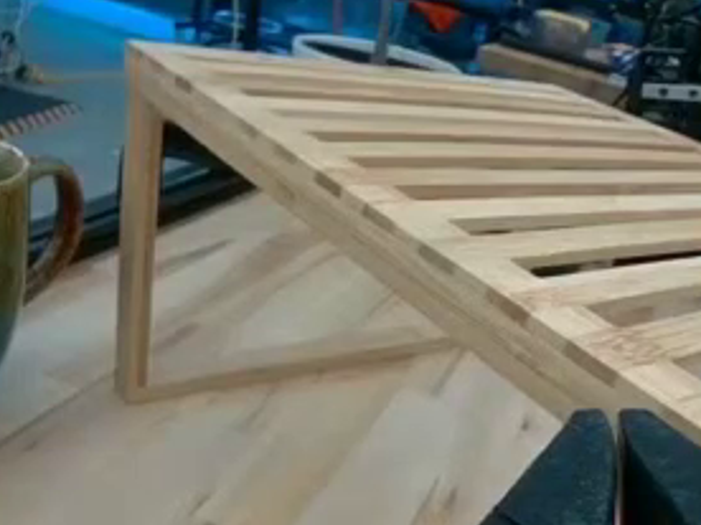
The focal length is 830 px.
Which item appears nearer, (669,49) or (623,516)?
(623,516)

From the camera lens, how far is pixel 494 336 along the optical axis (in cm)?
19.7

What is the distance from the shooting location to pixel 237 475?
388 millimetres

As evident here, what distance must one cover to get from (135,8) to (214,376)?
547.6cm

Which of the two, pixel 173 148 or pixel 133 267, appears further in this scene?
pixel 173 148

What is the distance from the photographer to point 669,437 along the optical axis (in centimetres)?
8.8

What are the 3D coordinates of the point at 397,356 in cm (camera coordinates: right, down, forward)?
(3.1, 5.9, 51.7)

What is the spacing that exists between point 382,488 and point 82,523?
0.126 m

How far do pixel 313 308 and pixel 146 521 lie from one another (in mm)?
234

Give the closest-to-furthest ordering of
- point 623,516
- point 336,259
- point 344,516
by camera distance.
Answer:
point 623,516 < point 344,516 < point 336,259

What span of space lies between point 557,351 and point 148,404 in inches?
11.74

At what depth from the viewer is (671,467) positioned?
0.260 feet

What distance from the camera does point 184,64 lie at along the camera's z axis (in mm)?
363

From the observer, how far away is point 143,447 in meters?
0.400

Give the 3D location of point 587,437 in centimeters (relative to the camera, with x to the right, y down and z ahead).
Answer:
(2.7, 2.0, 9.0)

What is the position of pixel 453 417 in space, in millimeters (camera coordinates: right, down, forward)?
(59, 88, 462)

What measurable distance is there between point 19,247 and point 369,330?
225mm

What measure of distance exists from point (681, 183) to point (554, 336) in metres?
0.170

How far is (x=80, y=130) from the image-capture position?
3853 millimetres

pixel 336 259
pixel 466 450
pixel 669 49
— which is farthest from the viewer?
pixel 336 259

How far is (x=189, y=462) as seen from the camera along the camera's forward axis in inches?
15.47

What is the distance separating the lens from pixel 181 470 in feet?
1.267
